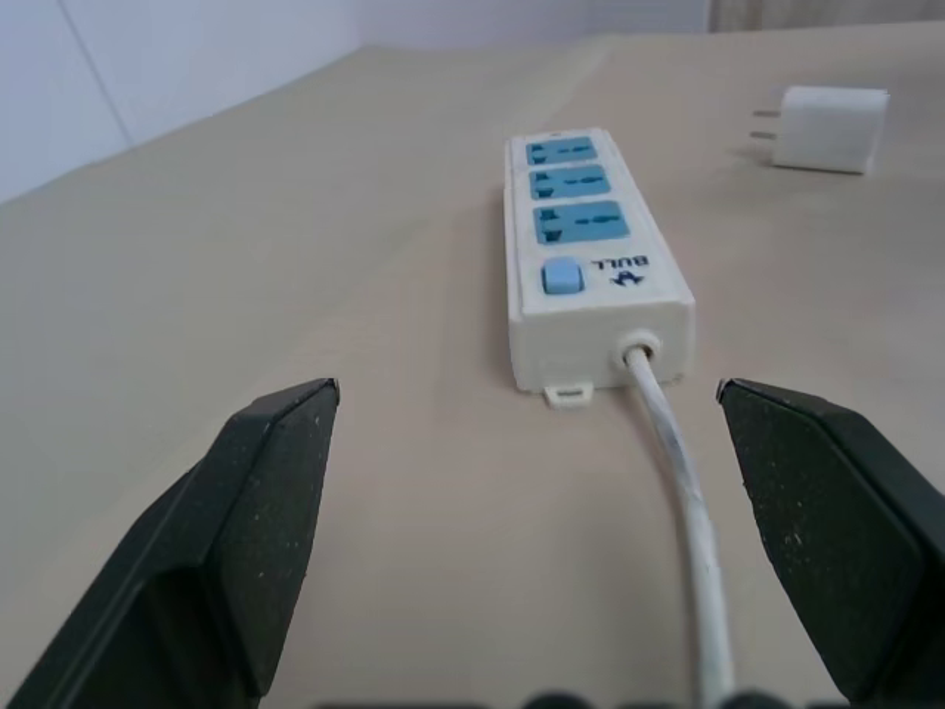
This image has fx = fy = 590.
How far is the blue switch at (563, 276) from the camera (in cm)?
18.2
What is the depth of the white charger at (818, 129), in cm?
28.1
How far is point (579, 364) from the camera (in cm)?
18.8
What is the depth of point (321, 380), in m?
0.098
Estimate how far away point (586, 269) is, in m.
0.188
